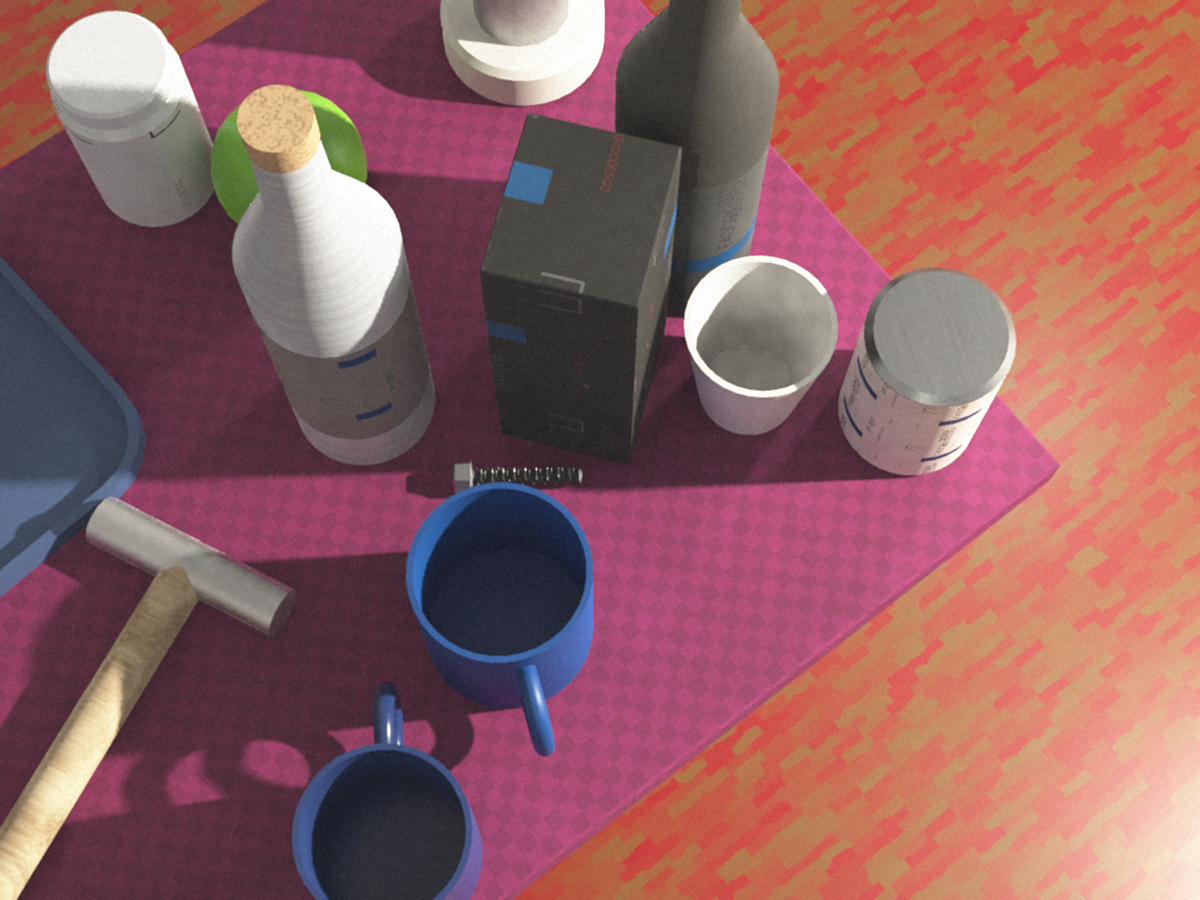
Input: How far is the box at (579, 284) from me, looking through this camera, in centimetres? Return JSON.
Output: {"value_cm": 80.1}
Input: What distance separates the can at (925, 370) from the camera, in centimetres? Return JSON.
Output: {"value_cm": 89.2}
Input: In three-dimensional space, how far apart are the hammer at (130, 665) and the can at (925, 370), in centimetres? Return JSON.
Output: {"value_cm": 42.1}
